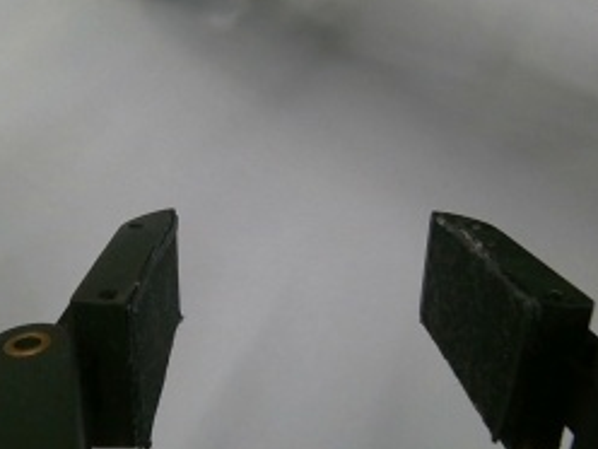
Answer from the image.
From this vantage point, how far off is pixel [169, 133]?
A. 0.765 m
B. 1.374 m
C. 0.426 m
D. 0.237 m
D
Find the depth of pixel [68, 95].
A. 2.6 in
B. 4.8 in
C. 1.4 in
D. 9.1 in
D
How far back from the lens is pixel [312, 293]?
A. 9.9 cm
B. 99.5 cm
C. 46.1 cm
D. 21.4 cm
D
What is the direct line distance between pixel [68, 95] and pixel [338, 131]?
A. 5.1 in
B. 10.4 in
A
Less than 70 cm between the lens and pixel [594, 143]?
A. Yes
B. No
A
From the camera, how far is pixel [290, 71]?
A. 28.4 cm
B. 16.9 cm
A
